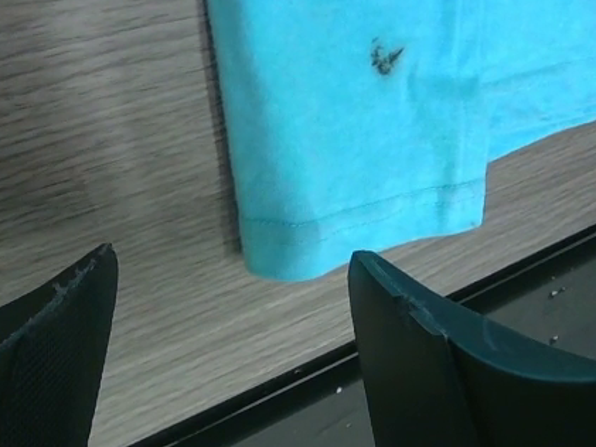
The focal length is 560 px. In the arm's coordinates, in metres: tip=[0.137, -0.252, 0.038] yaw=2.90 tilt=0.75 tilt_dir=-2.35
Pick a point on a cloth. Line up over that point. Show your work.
Cloth: at (425, 13)
Spot straight below the gripper: (200, 234)
Error right in the image ≈ 0.078 m
Error up in the image ≈ 0.068 m
Image right, in the arm's axes = (cos(yaw), sin(yaw)) = (cos(2.90), sin(2.90)) = (-0.971, 0.239)
Image up, in the arm's axes = (-sin(yaw), cos(yaw)) = (-0.239, -0.971)
Move = error right · image right + error up · image up = 0.078 · (-0.971, 0.239) + 0.068 · (-0.239, -0.971) = (-0.092, -0.047) m
Goal = tip + move = (0.137, -0.252) + (-0.092, -0.047) = (0.045, -0.299) m
Length of the move = √((-0.092)² + (-0.047)²) = 0.103 m
Lined up before moving (within 0.02 m)? 0.103 ≥ 0.02, so no
